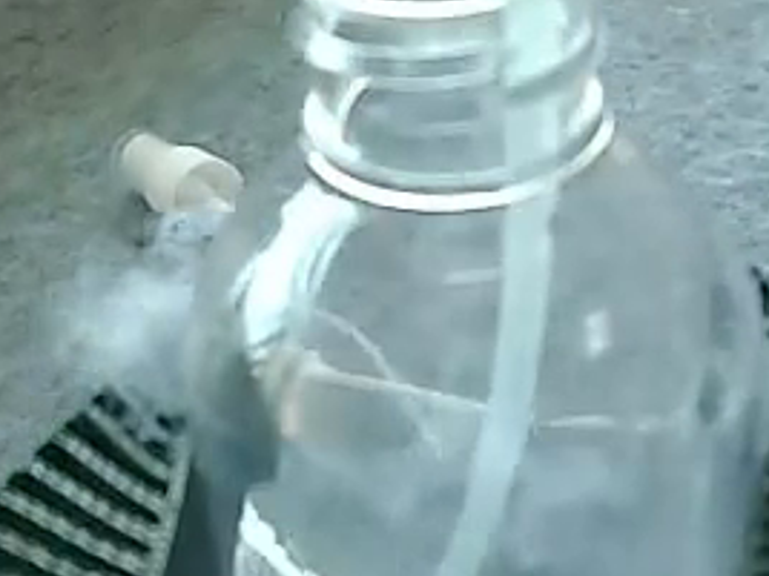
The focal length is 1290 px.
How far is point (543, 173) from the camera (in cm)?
9.7
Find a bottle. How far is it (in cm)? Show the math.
Location: (494, 528)
Edges: (193, 349), (758, 349)
Size in the image = 758 - 193 = 565 px
True size ≈ 4.7 cm
Distance = focal length × true size / size in the image = 1290 × 4.7 / 565 = 10.7 cm
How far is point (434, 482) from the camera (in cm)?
10.3
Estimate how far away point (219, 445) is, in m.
0.11
